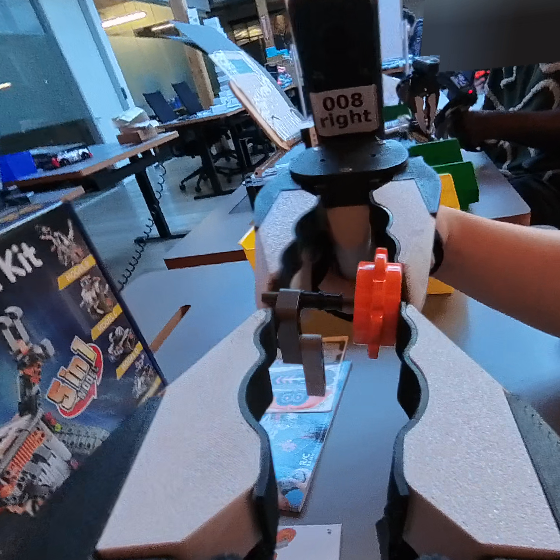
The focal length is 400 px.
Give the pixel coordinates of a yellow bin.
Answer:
(438, 286)

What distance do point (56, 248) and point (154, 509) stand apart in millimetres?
308

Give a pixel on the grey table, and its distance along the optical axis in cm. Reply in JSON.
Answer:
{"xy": [507, 365], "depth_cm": 36.4}

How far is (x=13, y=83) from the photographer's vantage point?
529.7 centimetres

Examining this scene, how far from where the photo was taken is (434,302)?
1.637 ft

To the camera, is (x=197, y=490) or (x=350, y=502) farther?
(x=350, y=502)

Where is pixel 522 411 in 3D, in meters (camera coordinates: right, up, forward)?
(0.053, -0.029, 0.077)

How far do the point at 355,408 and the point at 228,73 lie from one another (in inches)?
45.58

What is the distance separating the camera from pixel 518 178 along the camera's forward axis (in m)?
1.036

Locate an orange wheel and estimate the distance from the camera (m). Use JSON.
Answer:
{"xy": [376, 300], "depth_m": 0.131}

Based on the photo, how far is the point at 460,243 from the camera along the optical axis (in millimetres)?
327

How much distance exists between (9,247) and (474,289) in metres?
0.350

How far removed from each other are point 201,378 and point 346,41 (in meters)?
0.205

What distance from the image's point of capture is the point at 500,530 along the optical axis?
0.054 metres

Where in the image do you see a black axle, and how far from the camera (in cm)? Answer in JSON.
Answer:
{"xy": [319, 296], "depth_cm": 14.8}

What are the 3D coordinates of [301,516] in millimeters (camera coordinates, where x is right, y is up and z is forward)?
(17, -182, 281)

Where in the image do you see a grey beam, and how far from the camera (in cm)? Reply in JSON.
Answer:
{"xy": [293, 329], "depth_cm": 14.7}

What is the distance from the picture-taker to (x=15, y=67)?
5.372 meters

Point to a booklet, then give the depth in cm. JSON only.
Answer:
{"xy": [300, 437], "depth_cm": 34.9}

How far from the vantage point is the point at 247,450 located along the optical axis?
0.250 feet

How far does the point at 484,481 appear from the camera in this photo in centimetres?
6.2
